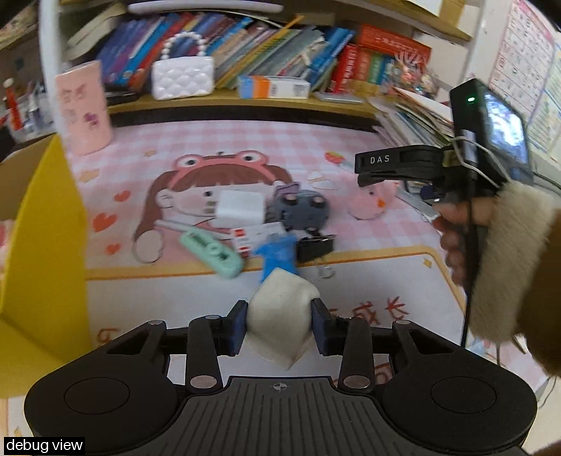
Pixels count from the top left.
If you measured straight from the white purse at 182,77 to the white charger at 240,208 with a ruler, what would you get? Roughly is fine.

About 36 cm.

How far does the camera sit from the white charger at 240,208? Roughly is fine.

About 27 cm.

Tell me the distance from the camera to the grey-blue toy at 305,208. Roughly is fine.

About 28 cm.

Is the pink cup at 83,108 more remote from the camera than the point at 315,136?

No.

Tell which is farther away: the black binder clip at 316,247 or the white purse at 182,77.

The white purse.

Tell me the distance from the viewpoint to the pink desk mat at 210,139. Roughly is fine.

About 42 cm.

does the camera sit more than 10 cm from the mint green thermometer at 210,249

Yes.

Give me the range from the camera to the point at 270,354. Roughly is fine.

About 13 cm.

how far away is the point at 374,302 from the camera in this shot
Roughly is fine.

About 25 cm.

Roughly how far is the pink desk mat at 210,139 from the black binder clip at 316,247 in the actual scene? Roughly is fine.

About 29 cm.

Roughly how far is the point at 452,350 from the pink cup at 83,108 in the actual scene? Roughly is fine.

About 52 cm.

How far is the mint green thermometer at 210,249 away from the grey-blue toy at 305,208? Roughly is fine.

About 11 cm.

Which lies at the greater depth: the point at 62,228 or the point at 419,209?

The point at 419,209.

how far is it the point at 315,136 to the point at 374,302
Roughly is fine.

About 36 cm.

